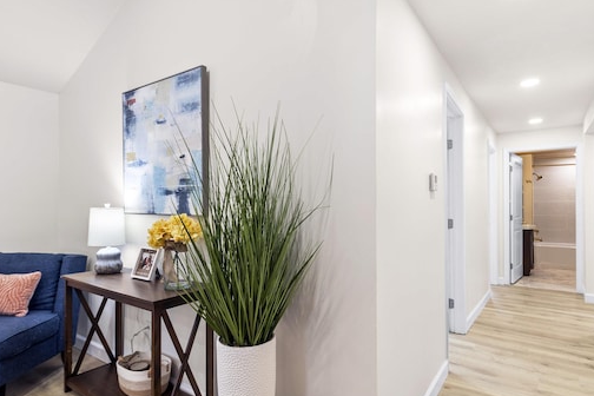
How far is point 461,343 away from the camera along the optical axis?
3.04 metres

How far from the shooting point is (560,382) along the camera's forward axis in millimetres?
2392

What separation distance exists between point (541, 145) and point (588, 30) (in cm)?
308

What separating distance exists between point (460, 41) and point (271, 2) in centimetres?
130

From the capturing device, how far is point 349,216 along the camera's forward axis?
151cm

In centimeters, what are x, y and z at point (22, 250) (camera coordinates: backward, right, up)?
(-308, -236, -45)

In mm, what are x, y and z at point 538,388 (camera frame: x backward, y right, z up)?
(-2313, 1572, -1243)

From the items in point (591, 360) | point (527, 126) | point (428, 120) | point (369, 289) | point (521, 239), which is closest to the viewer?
point (369, 289)

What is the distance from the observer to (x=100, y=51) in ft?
9.22

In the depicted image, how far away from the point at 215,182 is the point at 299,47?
806mm

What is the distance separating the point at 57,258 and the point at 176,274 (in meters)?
1.47

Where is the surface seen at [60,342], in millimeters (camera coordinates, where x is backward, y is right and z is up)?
(-2487, -1659, -1015)

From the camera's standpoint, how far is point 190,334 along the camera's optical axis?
2.01 meters

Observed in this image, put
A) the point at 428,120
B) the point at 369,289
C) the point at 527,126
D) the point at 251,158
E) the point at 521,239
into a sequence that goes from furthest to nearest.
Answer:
the point at 521,239, the point at 527,126, the point at 428,120, the point at 251,158, the point at 369,289

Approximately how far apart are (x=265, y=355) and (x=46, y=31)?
279 centimetres

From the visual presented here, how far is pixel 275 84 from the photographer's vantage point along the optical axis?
1.76m

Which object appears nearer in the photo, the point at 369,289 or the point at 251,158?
the point at 369,289

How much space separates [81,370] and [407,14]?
123 inches

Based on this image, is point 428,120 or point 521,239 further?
point 521,239

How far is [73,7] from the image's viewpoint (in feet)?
8.34

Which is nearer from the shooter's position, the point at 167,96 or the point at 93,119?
the point at 167,96

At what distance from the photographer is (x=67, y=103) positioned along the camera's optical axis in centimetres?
315

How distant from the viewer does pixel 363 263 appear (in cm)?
147
